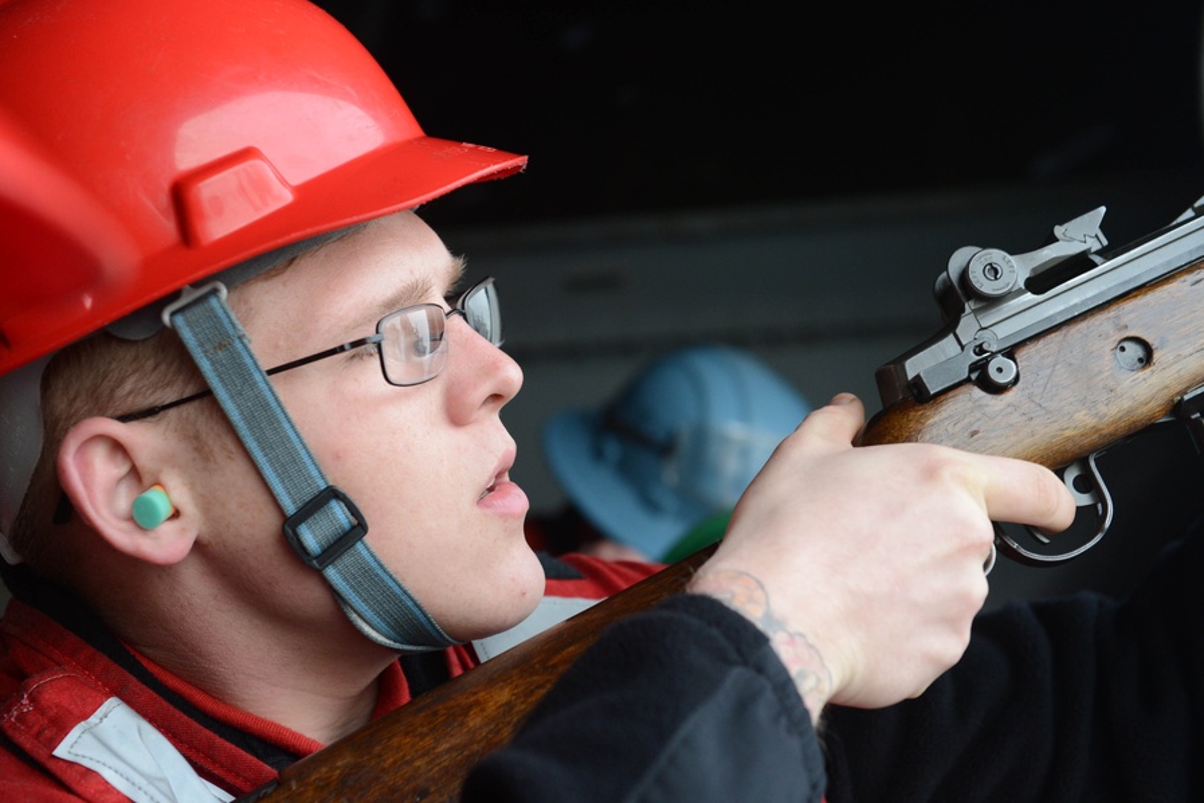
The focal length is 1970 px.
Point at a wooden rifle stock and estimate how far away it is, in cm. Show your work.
Location: (463, 715)
Edge pixels: (246, 799), (713, 549)
Apparent size = sqrt((713 - 246)^2 + (799 - 549)^2) = 530 px
Physical size ≈ 17.5 cm
Depth = focal length * physical size / apparent size = 1970 * 17.5 / 530 = 65.0 cm
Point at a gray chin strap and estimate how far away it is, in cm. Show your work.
Location: (298, 478)
Edge pixels: (180, 296), (411, 650)
Apparent size = sqrt((411 - 180)^2 + (650 - 296)^2) = 423 px
Physical size ≈ 15.4 cm
Depth = focal length * physical size / apparent size = 1970 * 15.4 / 423 = 71.7 cm
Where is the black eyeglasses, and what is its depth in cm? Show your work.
Location: (396, 343)
Edge pixels: (114, 418), (498, 313)
Apparent size = sqrt((498 - 114)^2 + (418 - 313)^2) = 398 px
Physical size ≈ 15.0 cm
Depth = focal length * physical size / apparent size = 1970 * 15.0 / 398 = 74.2 cm
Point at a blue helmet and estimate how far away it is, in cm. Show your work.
Location: (671, 445)
Edge pixels: (572, 498), (787, 383)
Apparent size = sqrt((787 - 572)^2 + (498 - 383)^2) = 244 px
Physical size ≈ 21.1 cm
Depth = focal length * physical size / apparent size = 1970 * 21.1 / 244 = 170.4 cm
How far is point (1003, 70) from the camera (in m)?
2.28
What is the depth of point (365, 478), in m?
0.72
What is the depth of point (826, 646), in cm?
61.7
